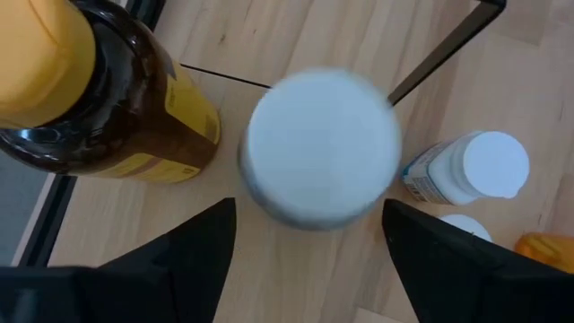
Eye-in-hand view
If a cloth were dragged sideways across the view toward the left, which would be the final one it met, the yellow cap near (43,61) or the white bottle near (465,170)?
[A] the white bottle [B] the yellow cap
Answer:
B
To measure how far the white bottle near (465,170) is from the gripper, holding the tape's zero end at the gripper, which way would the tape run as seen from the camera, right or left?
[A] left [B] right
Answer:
B
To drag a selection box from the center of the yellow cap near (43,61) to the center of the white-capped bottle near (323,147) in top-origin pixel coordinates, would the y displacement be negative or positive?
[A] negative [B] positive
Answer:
B
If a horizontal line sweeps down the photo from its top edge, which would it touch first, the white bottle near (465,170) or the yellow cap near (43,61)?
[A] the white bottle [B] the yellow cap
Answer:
B
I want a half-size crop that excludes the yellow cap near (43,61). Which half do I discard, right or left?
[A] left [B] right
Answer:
A
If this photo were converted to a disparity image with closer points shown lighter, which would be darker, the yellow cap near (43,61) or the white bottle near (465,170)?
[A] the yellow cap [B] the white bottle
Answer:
B
